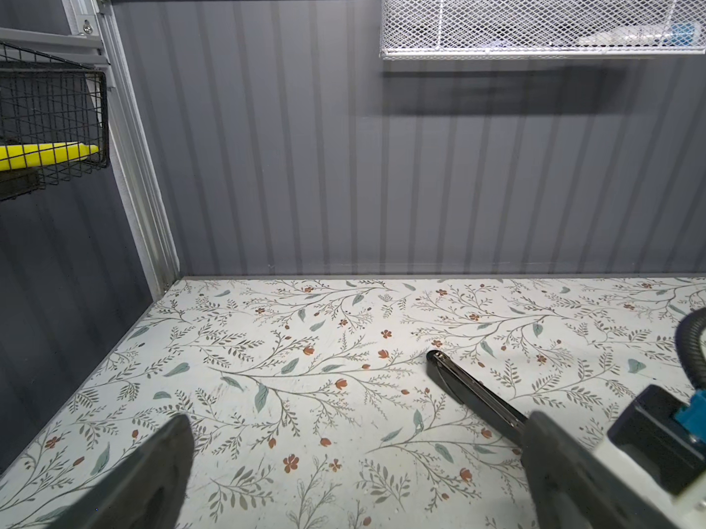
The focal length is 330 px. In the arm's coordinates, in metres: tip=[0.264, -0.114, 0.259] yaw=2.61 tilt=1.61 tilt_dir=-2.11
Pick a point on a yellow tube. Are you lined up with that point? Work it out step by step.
Yellow tube: at (29, 156)
Spot straight below the gripper: below the picture
Error right in the picture: about -0.248 m
Error up in the picture: about 0.200 m
Picture right, in the arm's axes = (cos(yaw), sin(yaw)) = (cos(2.61), sin(2.61)) = (-0.862, 0.507)
Picture up, in the arm's axes = (-sin(yaw), cos(yaw)) = (-0.507, -0.862)
Move = error right * picture right + error up * picture up = -0.248 * (-0.862, 0.507) + 0.200 * (-0.507, -0.862) = (0.112, -0.298) m
Goal = tip + move = (0.264, -0.114) + (0.112, -0.298) = (0.376, -0.412) m
Length of the move = sqrt(0.112^2 + (-0.298)^2) = 0.318 m
Lined up (within 0.02 m)? 0.318 >= 0.02, so no
